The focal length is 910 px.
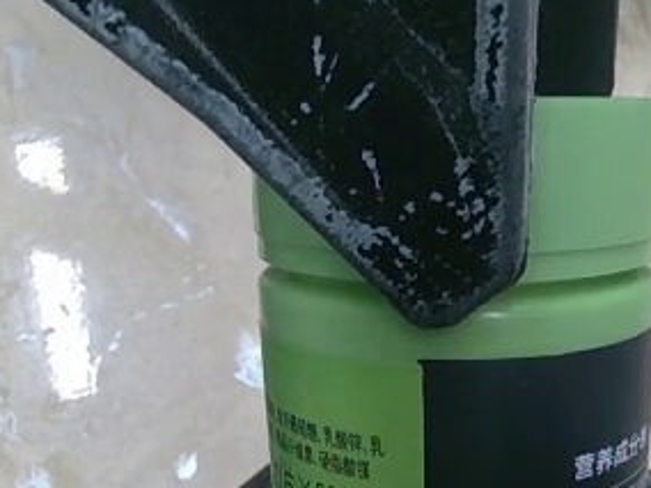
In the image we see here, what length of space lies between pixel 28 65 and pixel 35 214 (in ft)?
0.213

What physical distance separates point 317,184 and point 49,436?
305 mm

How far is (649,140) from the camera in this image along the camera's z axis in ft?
0.309

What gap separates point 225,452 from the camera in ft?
1.159

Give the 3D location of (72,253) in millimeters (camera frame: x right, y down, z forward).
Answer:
(-99, 5, 381)

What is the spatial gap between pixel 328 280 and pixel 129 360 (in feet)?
0.926

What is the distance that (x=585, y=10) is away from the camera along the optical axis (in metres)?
0.089

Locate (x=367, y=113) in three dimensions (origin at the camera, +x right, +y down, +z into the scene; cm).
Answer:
(0.4, -1.1, 7.7)

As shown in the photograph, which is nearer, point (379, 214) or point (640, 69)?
point (379, 214)

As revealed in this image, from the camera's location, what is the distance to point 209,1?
77 millimetres

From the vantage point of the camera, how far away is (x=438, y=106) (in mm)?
75

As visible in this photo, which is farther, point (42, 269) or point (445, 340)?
point (42, 269)

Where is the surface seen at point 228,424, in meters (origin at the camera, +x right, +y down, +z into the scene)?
(-0.038, 0.071, 0.357)

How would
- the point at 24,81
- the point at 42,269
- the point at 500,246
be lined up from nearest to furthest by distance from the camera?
the point at 500,246 → the point at 42,269 → the point at 24,81

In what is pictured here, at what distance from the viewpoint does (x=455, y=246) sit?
8.0cm

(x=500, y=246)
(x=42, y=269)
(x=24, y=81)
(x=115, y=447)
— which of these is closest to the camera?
(x=500, y=246)

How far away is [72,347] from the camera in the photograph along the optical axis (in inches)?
14.49

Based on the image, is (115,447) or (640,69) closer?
(115,447)

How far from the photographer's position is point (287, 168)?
81 mm

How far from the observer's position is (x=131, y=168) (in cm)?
39.2

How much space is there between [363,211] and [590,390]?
0.032 metres

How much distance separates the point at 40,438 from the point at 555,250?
307 millimetres

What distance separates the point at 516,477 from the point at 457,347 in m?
0.016
